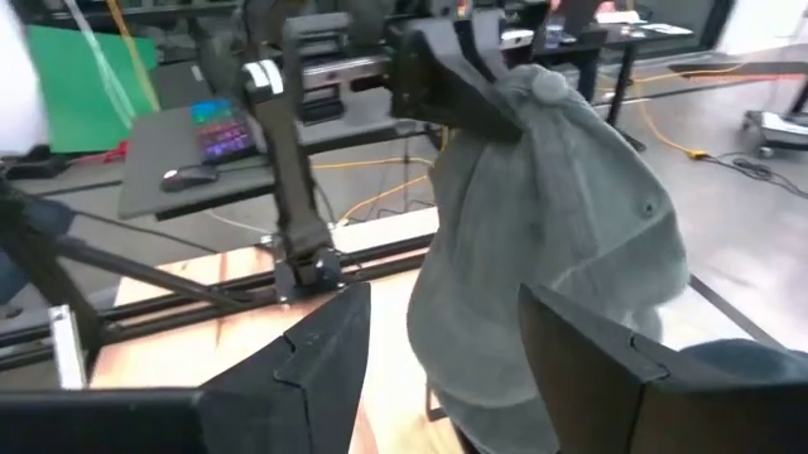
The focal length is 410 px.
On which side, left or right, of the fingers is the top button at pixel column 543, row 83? right
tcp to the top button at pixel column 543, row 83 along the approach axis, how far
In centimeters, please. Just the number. 11.8
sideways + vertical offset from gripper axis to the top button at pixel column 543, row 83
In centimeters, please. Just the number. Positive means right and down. +5.4, -5.2
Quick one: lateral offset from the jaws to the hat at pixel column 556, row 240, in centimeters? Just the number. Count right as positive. +6.3
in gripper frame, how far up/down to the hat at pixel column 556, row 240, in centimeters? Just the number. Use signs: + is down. +2.3
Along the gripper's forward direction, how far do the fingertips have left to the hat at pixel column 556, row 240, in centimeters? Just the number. 9.8
